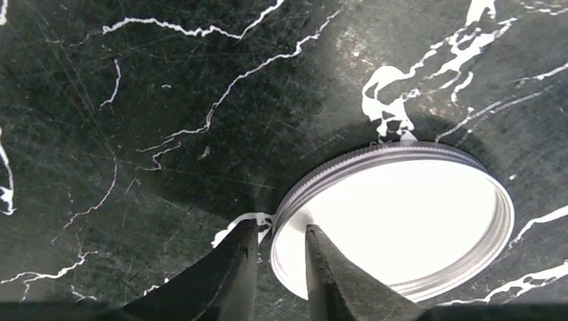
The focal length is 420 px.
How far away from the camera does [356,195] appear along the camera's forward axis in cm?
13.6

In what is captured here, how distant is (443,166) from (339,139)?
34mm

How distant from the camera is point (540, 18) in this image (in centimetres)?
10.4

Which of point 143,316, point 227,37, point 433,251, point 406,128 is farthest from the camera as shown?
point 433,251

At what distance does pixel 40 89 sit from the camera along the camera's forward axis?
11.0cm

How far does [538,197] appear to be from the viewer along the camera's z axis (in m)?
0.150

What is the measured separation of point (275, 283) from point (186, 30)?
0.118 metres

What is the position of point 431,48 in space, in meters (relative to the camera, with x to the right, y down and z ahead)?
(0.038, -0.028, 0.108)

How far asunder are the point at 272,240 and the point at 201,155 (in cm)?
3.9

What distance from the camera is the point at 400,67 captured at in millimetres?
111

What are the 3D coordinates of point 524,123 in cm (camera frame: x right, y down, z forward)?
(7.3, -1.1, 12.6)

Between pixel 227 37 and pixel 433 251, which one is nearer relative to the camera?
pixel 227 37

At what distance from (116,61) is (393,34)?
6.9 cm

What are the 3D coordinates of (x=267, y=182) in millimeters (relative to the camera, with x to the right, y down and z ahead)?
(-5, 7, 138)

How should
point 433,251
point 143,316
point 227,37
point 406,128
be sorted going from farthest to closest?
1. point 433,251
2. point 406,128
3. point 227,37
4. point 143,316

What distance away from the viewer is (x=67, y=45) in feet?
0.334

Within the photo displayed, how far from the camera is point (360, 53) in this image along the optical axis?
108 mm

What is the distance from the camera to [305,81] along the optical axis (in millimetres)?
112

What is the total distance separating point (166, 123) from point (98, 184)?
3.5cm

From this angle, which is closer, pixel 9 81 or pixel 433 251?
pixel 9 81

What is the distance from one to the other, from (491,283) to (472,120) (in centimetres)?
10.5

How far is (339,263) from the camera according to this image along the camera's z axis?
10.2cm

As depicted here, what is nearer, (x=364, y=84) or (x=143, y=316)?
(x=143, y=316)
